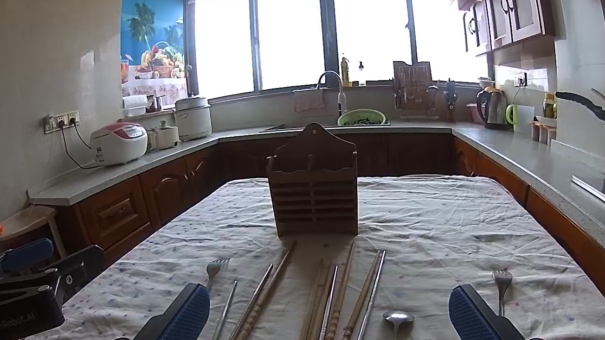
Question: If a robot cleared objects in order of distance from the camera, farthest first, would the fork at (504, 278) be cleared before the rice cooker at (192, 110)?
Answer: no

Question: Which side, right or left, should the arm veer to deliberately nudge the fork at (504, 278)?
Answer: right

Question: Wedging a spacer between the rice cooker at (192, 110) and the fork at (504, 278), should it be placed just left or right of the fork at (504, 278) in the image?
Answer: left

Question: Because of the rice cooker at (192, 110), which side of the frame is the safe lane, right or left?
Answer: right

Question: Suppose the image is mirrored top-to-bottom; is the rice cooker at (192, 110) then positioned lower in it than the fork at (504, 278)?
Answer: yes

